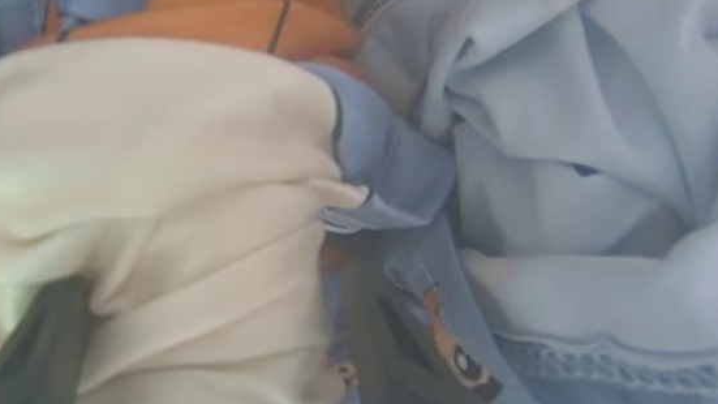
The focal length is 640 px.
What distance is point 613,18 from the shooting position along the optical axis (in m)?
0.128

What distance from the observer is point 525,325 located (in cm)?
12.9

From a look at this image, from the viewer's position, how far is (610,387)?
0.402 ft

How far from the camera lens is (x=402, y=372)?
86 mm

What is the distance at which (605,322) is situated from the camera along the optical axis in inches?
4.71

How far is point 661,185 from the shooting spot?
12.1cm

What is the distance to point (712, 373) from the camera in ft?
0.374

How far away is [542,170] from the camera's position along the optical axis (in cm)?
13.1
